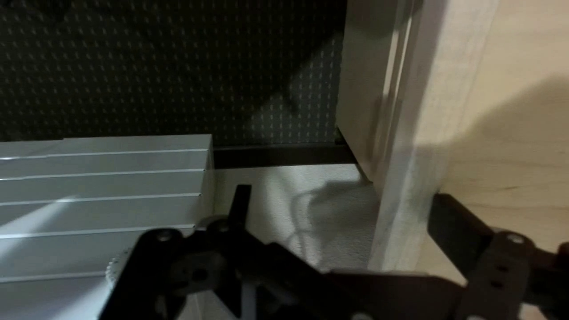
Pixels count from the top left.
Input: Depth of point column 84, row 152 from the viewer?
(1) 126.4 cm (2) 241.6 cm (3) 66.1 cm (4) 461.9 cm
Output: (3) 66.1 cm
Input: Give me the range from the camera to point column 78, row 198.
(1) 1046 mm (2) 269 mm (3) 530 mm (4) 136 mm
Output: (3) 530 mm
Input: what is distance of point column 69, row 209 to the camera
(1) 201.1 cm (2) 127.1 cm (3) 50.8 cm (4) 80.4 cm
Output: (3) 50.8 cm
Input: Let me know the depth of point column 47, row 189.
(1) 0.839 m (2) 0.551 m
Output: (2) 0.551 m
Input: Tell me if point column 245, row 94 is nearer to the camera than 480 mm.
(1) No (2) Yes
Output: (1) No
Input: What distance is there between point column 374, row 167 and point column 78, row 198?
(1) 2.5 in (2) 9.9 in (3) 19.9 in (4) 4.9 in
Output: (3) 19.9 in
